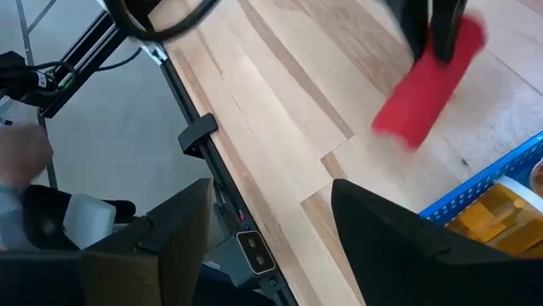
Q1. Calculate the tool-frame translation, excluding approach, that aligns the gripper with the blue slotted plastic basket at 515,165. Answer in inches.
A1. Right by 7.2 inches; down by 1.4 inches

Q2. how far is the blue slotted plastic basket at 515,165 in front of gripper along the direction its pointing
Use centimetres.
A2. 10.0 centimetres

